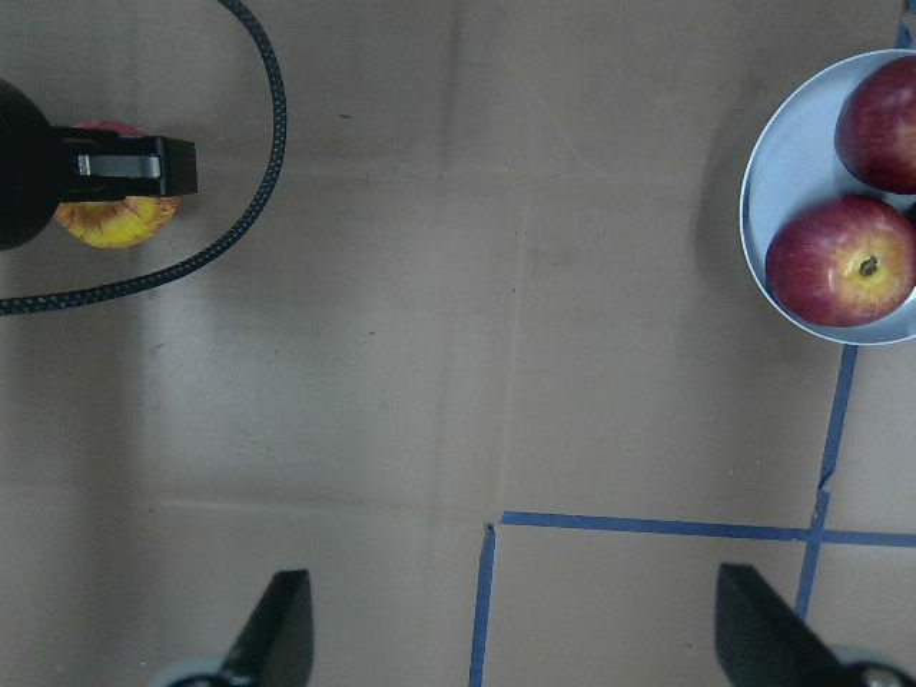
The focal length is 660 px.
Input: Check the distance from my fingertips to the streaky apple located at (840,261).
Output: 315 mm
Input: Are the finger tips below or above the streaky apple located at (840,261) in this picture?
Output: below
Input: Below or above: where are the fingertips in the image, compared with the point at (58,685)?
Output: above
